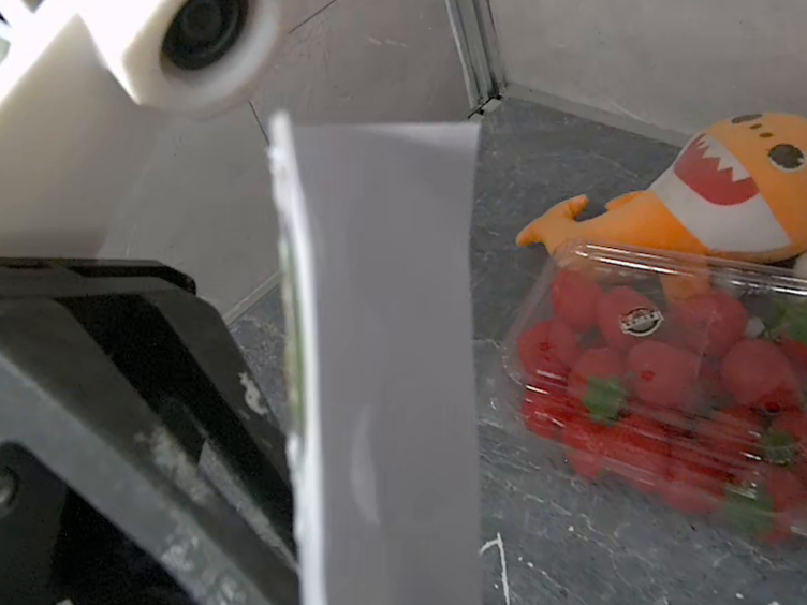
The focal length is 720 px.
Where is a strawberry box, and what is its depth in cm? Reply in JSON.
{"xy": [689, 384], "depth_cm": 43.3}
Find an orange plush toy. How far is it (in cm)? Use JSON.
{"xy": [753, 192], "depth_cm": 49.0}
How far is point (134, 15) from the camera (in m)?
0.11
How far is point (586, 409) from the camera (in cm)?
45.5
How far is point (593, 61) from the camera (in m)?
0.75
